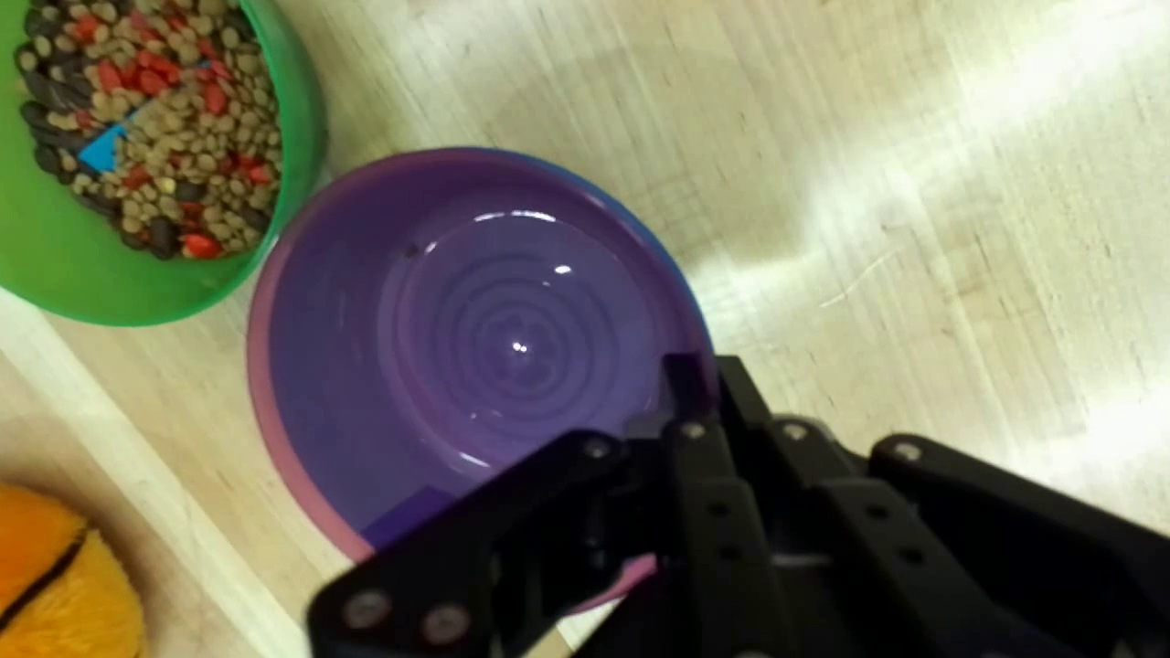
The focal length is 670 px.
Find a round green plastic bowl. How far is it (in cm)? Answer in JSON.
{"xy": [110, 283], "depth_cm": 21.2}
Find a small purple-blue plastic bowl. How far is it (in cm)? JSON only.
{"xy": [494, 320], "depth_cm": 19.3}
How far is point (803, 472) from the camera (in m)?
0.11
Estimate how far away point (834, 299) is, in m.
0.22
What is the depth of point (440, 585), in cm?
8.7
